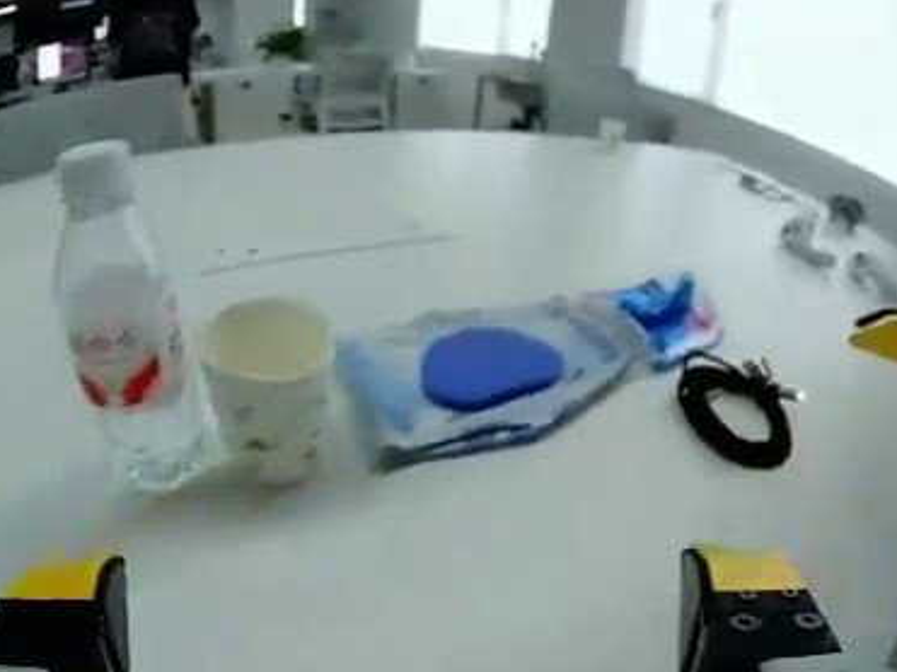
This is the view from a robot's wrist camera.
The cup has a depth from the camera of 22 cm.
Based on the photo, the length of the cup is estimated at 10 cm.
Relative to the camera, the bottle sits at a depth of 20 cm.
